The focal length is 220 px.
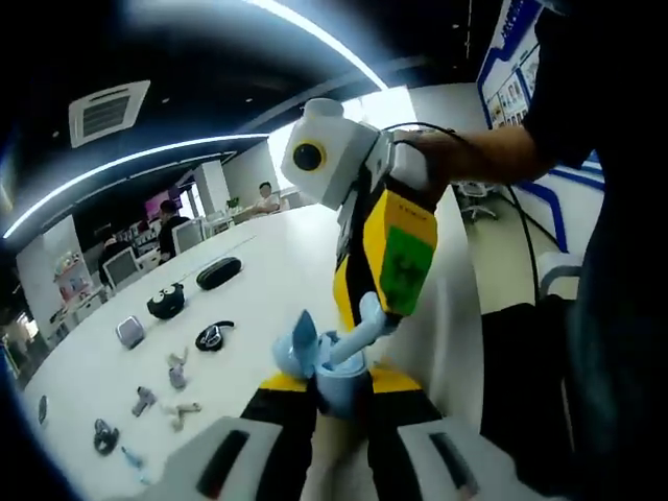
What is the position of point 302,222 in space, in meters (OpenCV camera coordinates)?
(-0.108, -0.118, 0.634)

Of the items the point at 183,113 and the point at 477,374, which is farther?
the point at 183,113

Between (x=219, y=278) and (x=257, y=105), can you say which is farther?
(x=257, y=105)

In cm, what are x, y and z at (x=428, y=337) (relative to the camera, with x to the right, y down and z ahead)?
(6.1, 5.1, 13.6)

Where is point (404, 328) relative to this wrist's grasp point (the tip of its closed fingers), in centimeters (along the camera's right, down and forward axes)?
(5.1, -0.3, 2.8)

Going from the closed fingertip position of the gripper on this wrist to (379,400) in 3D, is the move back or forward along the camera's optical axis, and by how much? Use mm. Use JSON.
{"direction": "back", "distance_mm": 47}

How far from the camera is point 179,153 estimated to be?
11.686 feet

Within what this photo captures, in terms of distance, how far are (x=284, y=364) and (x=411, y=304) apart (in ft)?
0.19

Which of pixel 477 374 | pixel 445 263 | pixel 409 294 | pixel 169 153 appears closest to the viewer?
pixel 409 294

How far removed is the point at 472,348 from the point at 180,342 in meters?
0.28

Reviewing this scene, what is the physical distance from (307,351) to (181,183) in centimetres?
767.4

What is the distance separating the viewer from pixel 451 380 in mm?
100

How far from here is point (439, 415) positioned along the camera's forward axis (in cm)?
6.3

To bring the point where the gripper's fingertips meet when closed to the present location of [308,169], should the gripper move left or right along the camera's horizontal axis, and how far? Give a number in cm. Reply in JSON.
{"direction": "left", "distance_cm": 2.1}

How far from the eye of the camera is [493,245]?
1652 mm

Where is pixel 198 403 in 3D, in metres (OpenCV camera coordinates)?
(-0.105, 0.105, 0.114)

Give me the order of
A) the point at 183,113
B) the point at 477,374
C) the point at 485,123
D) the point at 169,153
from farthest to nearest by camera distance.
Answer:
the point at 169,153
the point at 485,123
the point at 183,113
the point at 477,374

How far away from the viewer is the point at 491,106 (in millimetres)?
2340

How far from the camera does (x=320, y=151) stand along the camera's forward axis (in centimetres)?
14.9

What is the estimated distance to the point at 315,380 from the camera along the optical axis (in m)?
0.09

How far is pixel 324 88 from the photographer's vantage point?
324.8 cm

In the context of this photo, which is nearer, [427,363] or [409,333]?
[427,363]

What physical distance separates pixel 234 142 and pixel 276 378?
6343 millimetres

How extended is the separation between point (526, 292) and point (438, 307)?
4.517 feet

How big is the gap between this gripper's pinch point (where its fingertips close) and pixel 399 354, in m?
0.04

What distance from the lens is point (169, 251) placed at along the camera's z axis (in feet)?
5.57

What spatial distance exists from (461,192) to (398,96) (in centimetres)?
262.3
